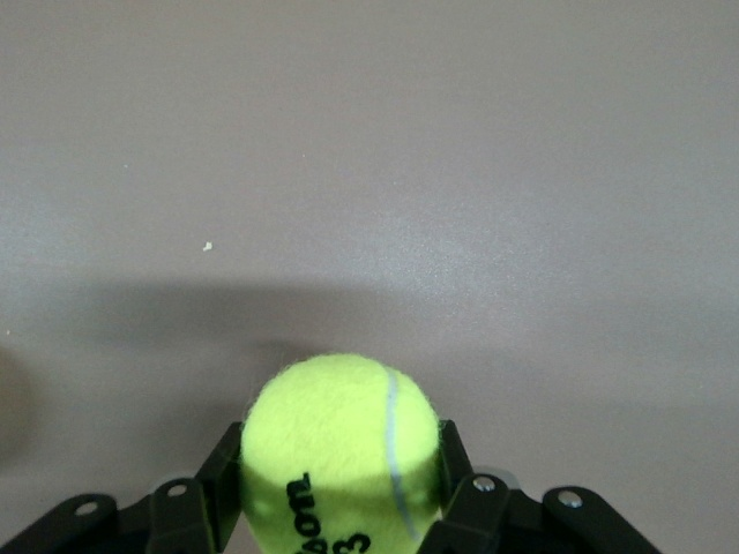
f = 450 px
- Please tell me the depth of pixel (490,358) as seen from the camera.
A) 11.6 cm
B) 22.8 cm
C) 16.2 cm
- B
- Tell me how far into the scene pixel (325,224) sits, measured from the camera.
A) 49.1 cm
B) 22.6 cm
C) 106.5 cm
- B
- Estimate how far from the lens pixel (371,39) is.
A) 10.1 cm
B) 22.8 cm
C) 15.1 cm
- B
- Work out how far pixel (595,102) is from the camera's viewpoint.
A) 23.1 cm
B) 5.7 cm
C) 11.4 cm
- A
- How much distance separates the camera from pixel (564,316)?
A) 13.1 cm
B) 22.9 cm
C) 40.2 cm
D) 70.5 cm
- B
